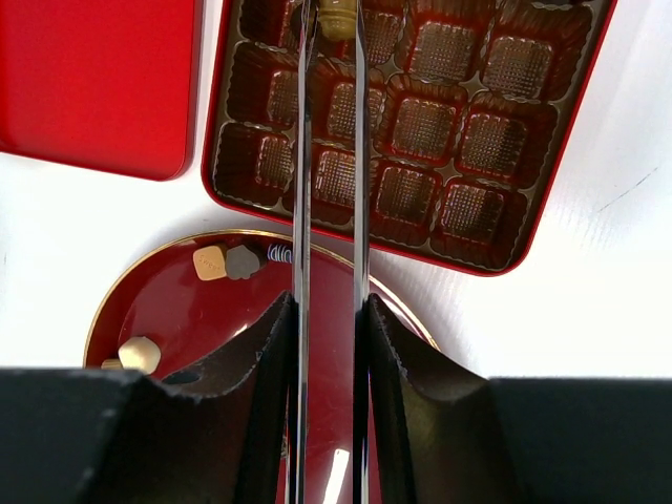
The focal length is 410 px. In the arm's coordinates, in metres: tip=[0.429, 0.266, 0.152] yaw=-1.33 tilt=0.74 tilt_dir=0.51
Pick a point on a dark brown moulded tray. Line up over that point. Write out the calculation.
Dark brown moulded tray: at (498, 123)
Where the gripper would land: (381, 247)
Offset right in the picture ≈ 0.069 m
Offset up in the picture ≈ 0.078 m
Picture right, in the arm's axes = (cos(yaw), sin(yaw)) = (cos(-1.33), sin(-1.33)) = (0.238, -0.971)
Picture up, in the arm's axes = (-sin(yaw), cos(yaw)) = (0.971, 0.238)
Move = offset right × picture right + offset up × picture up = 0.069 × (0.238, -0.971) + 0.078 × (0.971, 0.238) = (0.092, -0.048) m
Goal = tip + move = (0.429, 0.266) + (0.092, -0.048) = (0.521, 0.218) m
Distance to move = √(0.092² + (-0.048)²) = 0.104 m
Lined up before moving (within 0.02 m)? 0.104 ≥ 0.02, so no
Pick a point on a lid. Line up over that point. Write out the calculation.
Lid: at (99, 74)
Where the gripper would land: (381, 247)
Offset right in the picture ≈ -0.207 m
Offset up in the picture ≈ 0.122 m
Picture right, in the arm's axes = (cos(yaw), sin(yaw)) = (cos(-1.33), sin(-1.33)) = (0.238, -0.971)
Picture up, in the arm's axes = (-sin(yaw), cos(yaw)) = (0.971, 0.238)
Move = offset right × picture right + offset up × picture up = -0.207 × (0.238, -0.971) + 0.122 × (0.971, 0.238) = (0.069, 0.230) m
Goal = tip + move = (0.429, 0.266) + (0.069, 0.230) = (0.498, 0.496) m
Distance to move = √(0.069² + 0.230²) = 0.240 m
Lined up before moving (within 0.02 m)? 0.240 ≥ 0.02, so no
